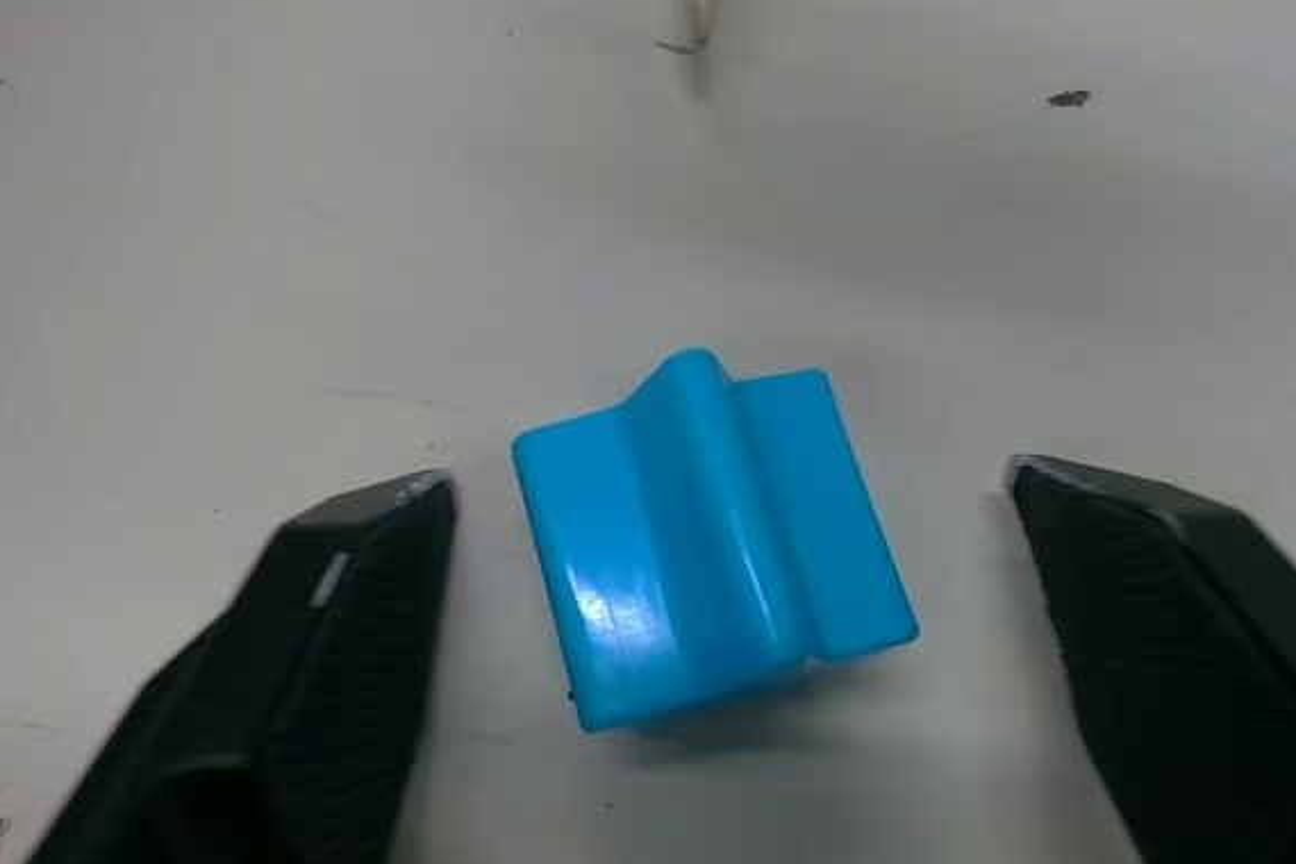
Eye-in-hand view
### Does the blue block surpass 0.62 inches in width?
Yes.

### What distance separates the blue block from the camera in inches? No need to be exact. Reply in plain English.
Seen from the camera, the blue block lies at a depth of 3 inches.

